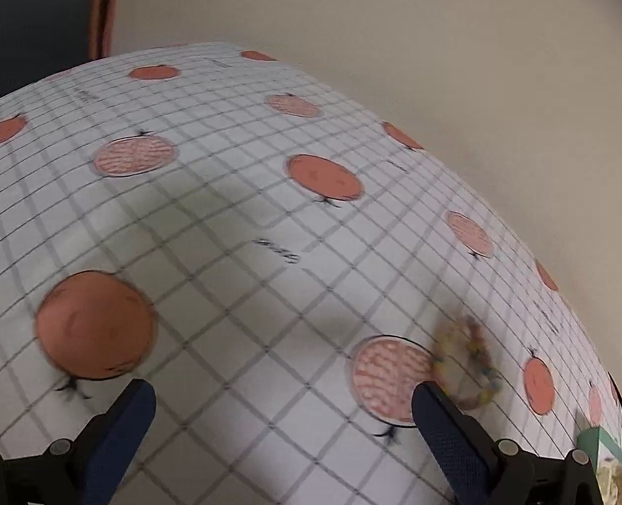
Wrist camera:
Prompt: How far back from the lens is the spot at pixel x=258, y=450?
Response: 4.6in

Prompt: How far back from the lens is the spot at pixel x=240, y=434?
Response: 4.7in

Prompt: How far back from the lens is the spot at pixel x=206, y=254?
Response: 6.9in

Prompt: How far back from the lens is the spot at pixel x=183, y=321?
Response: 5.7in

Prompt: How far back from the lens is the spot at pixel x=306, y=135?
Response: 12.2in

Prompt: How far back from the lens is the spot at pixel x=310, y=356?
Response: 6.2in

